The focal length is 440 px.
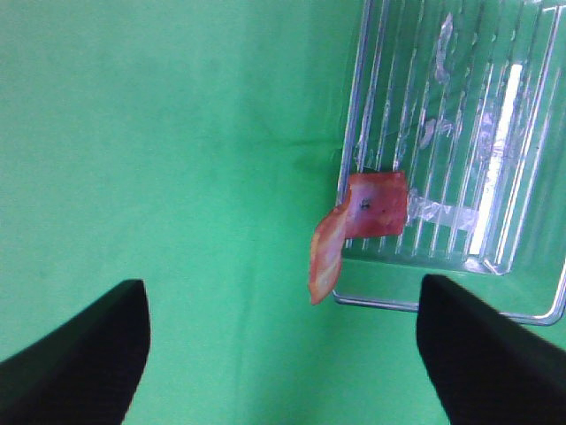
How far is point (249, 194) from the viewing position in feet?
0.939

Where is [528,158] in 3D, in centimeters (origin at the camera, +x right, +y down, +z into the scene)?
(15.4, -2.1, 27.4)

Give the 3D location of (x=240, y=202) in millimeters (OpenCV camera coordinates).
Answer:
(-27, 6, 288)

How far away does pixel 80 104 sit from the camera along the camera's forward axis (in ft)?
0.899

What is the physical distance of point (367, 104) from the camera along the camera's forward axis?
0.882ft

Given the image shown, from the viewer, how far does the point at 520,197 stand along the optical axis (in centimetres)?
28.0

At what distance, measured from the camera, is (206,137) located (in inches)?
10.91

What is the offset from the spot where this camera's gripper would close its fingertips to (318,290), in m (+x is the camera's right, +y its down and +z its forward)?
(0.018, 0.014, 0.086)

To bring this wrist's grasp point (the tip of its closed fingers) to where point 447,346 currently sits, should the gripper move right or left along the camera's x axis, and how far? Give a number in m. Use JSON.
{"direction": "right", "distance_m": 0.039}

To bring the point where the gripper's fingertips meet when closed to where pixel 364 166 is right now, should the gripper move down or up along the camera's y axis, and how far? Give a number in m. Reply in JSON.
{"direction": "up", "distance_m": 0.048}

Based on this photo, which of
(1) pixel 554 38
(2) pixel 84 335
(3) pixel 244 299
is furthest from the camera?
(3) pixel 244 299

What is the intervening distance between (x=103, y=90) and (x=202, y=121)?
0.064 metres

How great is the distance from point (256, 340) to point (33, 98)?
217 millimetres

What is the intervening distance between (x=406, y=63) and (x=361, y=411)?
248mm

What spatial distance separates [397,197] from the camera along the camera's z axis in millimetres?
278

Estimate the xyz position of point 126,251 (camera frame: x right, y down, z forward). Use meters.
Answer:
(-0.106, 0.040, 0.299)

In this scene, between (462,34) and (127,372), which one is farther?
(462,34)

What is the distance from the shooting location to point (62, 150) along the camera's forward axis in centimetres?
28.2

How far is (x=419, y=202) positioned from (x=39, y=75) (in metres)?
0.250

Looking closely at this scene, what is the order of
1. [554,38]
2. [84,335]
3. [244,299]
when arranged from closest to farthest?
[84,335] < [554,38] < [244,299]

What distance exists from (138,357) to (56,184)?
21.3 cm

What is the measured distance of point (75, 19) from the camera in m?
0.261

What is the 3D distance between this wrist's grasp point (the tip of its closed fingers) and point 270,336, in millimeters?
204

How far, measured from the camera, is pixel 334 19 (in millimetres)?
257

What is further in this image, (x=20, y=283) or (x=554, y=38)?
(x=20, y=283)

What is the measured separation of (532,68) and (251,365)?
268 millimetres

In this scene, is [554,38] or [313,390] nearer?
[554,38]
